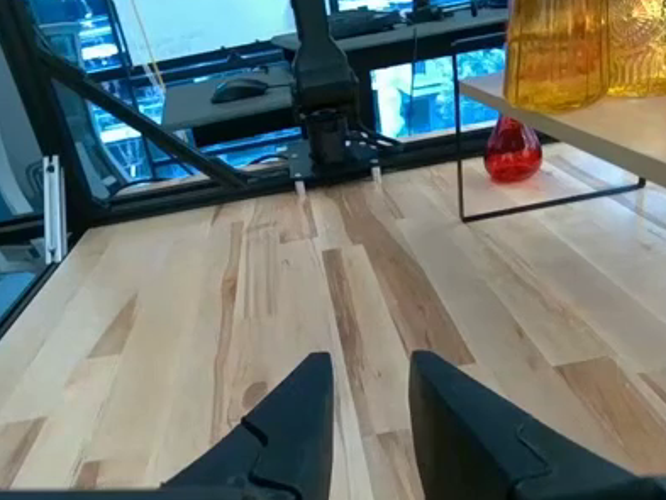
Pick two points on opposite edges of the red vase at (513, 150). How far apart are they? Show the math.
Physical size ~ 6.6 cm
Edges: (485, 150), (541, 150)
Apparent size = 541 - 485 = 56 px
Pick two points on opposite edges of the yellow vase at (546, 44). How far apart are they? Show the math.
Physical size ~ 6.1 cm
Edges: (507, 44), (607, 44)
Apparent size = 607 - 507 = 100 px
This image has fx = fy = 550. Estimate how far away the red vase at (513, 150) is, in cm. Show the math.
Depth = focal length * physical size / apparent size = 550 * 6.6 / 56 = 64.8 cm
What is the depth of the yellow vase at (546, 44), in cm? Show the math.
Depth = focal length * physical size / apparent size = 550 * 6.1 / 100 = 33.5 cm
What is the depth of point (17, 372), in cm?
46.4
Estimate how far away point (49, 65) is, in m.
0.687
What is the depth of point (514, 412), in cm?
7.8
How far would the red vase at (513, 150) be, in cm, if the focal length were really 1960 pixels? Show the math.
Depth = focal length * physical size / apparent size = 1960 * 6.6 / 56 = 231.0 cm
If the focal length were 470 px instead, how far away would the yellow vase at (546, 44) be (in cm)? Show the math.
Depth = focal length * physical size / apparent size = 470 * 6.1 / 100 = 28.7 cm
